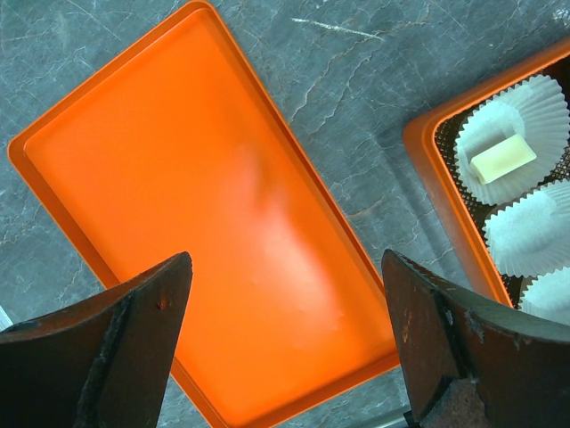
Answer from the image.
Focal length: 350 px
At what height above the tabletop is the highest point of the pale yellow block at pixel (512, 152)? It reaches 1.0 inches.
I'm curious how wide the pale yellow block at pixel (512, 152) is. Maybe 0.8 inches.
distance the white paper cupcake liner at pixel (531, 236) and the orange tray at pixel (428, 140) Best guess: 4.8 inches.
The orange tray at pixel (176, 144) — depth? 10.9 inches, roughly.
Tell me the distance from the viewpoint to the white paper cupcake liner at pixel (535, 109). The depth is 9.3 inches.
